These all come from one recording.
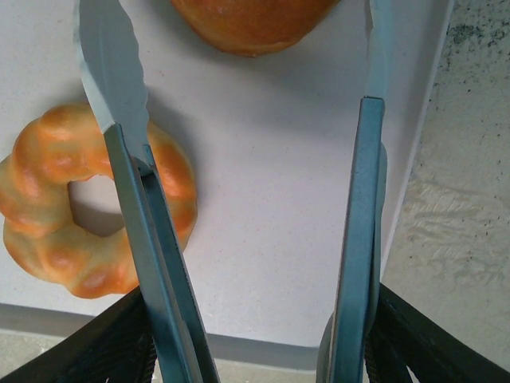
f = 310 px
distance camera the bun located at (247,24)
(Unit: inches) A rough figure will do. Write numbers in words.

six inches

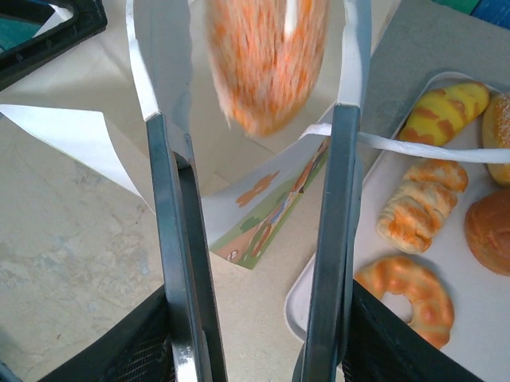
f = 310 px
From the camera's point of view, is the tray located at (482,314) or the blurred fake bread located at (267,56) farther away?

the tray

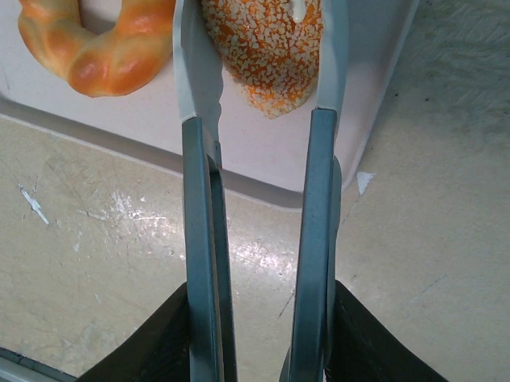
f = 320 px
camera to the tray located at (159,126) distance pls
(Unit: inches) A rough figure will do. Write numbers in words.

eight inches

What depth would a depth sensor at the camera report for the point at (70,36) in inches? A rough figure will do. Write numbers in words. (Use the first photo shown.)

seven inches

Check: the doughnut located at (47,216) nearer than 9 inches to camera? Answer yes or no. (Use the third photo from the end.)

yes

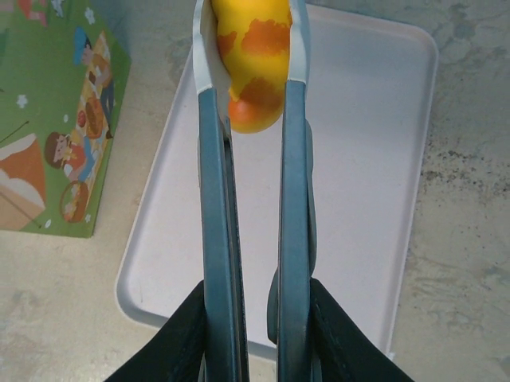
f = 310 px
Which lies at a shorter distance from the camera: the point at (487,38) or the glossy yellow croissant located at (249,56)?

the glossy yellow croissant located at (249,56)

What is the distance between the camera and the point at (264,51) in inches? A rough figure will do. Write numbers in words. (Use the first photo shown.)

six inches

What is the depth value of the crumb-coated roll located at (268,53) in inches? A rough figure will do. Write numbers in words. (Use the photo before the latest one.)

five inches

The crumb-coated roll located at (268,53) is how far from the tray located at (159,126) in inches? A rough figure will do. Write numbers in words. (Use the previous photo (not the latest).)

four inches

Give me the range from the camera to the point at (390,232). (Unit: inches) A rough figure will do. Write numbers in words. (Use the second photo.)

thirteen inches

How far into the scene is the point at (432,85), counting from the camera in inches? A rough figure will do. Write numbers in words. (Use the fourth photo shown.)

fourteen inches

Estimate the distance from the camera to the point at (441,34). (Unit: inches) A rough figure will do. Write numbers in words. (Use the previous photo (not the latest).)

six inches

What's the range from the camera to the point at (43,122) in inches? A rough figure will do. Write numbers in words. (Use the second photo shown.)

five inches

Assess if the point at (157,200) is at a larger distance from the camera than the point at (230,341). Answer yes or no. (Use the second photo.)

no

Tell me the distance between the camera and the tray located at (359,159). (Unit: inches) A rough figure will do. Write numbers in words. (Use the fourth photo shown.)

thirteen inches

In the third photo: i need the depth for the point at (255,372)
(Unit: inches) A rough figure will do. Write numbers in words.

nine inches

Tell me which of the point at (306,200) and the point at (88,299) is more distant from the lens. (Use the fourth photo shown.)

the point at (88,299)

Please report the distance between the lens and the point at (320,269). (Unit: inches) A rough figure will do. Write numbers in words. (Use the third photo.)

three inches

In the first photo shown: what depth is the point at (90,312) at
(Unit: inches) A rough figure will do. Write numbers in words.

eight inches

